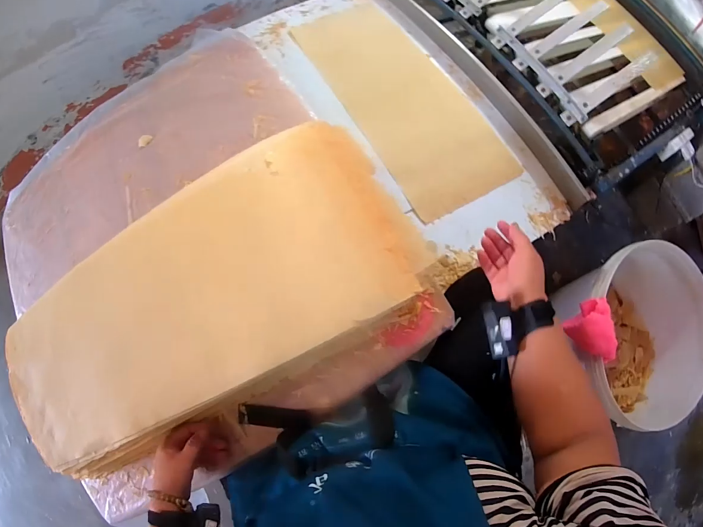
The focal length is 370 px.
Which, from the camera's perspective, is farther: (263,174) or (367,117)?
(367,117)

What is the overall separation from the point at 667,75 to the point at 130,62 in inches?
74.08

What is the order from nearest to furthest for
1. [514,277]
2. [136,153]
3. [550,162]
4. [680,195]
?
[514,277]
[136,153]
[550,162]
[680,195]

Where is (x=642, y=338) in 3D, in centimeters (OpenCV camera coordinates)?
(88.9, 23.4, 84.9)

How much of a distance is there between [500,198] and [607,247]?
72.4 cm

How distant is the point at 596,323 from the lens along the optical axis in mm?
589

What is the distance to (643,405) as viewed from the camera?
71.1 cm

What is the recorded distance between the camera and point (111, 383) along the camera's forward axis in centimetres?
40.0

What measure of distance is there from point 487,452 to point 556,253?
2.818ft

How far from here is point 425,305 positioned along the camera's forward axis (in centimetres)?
54.0

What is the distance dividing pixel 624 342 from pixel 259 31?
1.390 metres

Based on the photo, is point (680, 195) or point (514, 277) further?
point (680, 195)

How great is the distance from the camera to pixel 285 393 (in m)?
0.501

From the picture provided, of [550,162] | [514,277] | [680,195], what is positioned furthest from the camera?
[680,195]

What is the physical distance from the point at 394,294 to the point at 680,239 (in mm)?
1348

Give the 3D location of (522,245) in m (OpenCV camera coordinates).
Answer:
(0.237, -0.025, 0.472)

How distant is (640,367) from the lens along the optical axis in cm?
81.1

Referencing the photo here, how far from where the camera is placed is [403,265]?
1.451ft

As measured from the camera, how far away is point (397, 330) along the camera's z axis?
52.2 cm

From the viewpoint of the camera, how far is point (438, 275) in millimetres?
676

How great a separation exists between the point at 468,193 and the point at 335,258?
0.416 m

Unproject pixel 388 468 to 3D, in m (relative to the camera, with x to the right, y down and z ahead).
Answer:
(0.030, 0.179, 0.284)

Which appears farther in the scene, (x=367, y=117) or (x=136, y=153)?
(x=367, y=117)
